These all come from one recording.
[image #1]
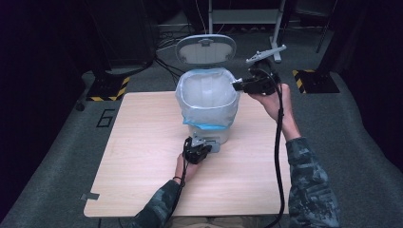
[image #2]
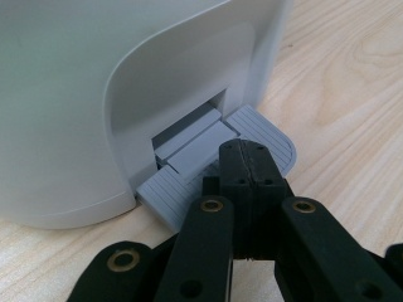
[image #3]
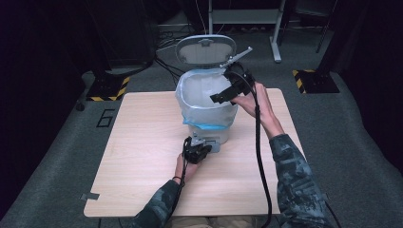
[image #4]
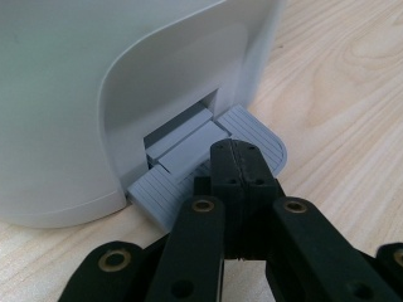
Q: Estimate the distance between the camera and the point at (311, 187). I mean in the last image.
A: Somewhere near 129 millimeters.
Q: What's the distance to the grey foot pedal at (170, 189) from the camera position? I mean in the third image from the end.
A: Looks like 111 millimeters.
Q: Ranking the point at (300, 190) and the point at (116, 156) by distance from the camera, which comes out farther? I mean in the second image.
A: The more distant is the point at (300, 190).
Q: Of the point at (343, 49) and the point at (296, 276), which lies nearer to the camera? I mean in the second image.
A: The point at (296, 276) is closest.
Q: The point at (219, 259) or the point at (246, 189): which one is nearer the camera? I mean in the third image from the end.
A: Closer: the point at (219, 259)
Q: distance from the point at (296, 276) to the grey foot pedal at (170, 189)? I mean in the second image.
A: Straight line: 60 millimeters.
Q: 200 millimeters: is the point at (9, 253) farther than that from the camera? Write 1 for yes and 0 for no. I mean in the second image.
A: 0
